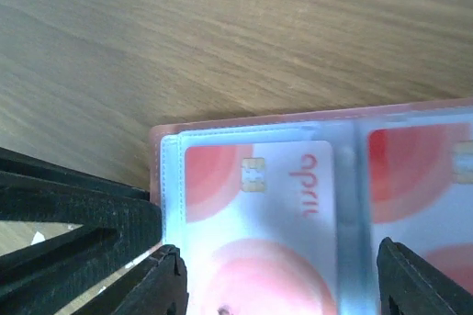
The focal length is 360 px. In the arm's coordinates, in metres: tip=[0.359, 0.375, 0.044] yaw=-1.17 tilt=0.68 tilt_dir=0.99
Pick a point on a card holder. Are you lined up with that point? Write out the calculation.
Card holder: at (459, 140)
Where the gripper would land if it went straight down: (305, 252)
Offset right in the picture ~ 0.045 m
Offset up in the picture ~ 0.032 m
Picture right, in the arm's axes = (cos(yaw), sin(yaw)) = (cos(-1.17), sin(-1.17)) = (0.390, -0.921)
Picture up, in the arm's axes = (-sin(yaw), cos(yaw)) = (0.921, 0.390)
Move = offset right * picture right + offset up * picture up = 0.045 * (0.390, -0.921) + 0.032 * (0.921, 0.390) = (0.047, -0.029) m
New position = tip + move = (0.359, 0.375) + (0.047, -0.029) = (0.406, 0.346) m
Length of the move = sqrt(0.047**2 + (-0.029)**2) = 0.055 m
Lined up (within 0.02 m)? 0.055 >= 0.02, so no
